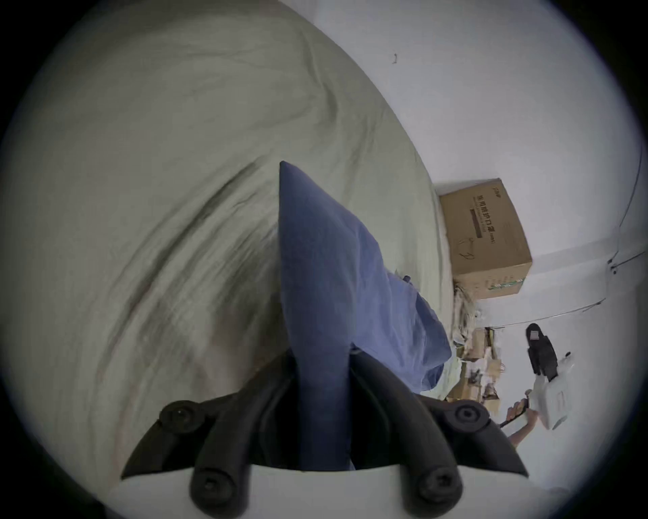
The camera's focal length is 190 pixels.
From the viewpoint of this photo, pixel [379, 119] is 42.8 centimetres away.
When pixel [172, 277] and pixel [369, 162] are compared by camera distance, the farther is pixel [369, 162].
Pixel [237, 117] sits 11.7 centimetres from the camera.
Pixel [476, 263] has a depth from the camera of 81.3 centimetres.
